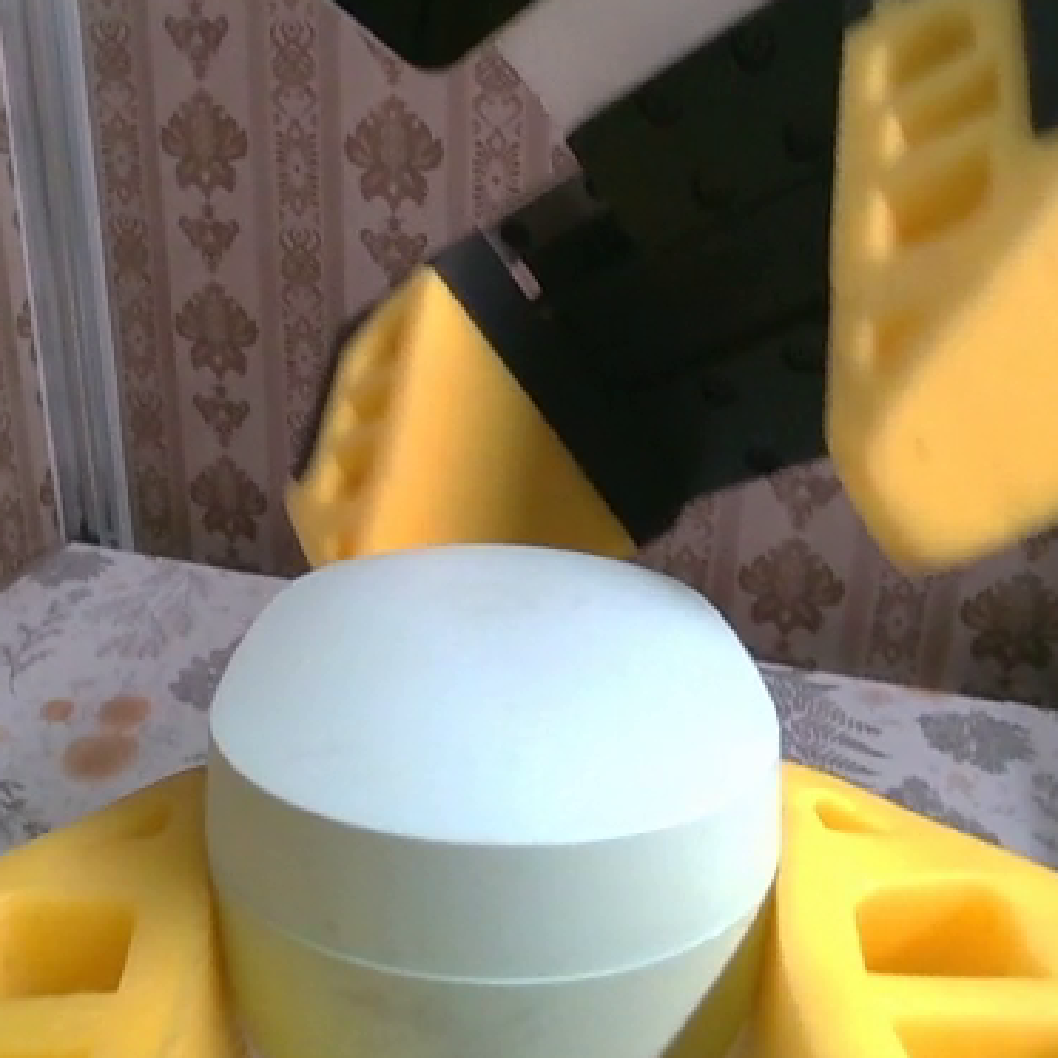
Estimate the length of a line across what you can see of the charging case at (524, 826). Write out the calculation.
Real size: about 3.5 cm
Endpoints: (206, 826), (777, 826)
Size in the image = 777 - 206 = 571 px
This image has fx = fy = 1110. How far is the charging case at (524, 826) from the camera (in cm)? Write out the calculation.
Depth = focal length * real size / size in the image = 1110 * 3.5 / 571 = 6.8 cm
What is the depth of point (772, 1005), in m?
0.064
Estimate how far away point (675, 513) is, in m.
0.196
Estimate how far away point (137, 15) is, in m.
0.753
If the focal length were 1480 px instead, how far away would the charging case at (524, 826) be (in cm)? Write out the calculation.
Depth = focal length * real size / size in the image = 1480 * 3.5 / 571 = 9.1 cm
